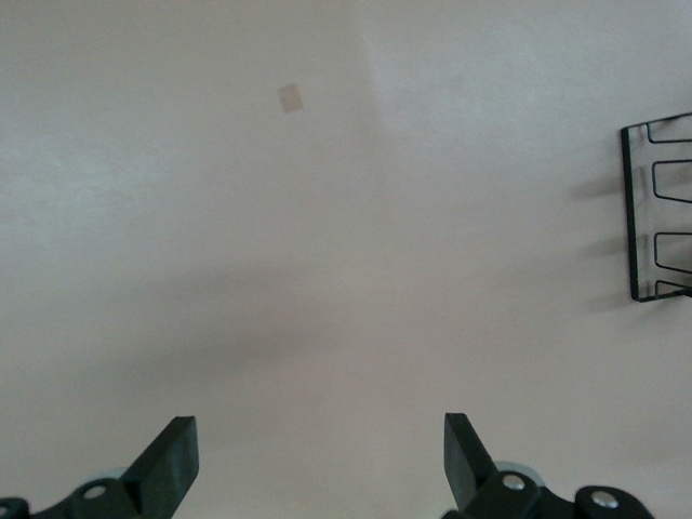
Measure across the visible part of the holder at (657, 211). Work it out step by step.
Actual size ≈ 22.9 cm
Edge pixels: (655, 120), (655, 300)
Apparent size = 300 - 120 = 180 px
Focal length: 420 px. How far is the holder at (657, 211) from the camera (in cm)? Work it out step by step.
Depth = focal length · actual size / apparent size = 420 · 22.9 / 180 = 53.4 cm
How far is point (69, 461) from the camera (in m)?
0.591
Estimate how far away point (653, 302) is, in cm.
55.4
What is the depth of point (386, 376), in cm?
57.1
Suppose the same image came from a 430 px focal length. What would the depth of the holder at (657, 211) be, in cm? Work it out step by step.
Depth = focal length · actual size / apparent size = 430 · 22.9 / 180 = 54.7 cm
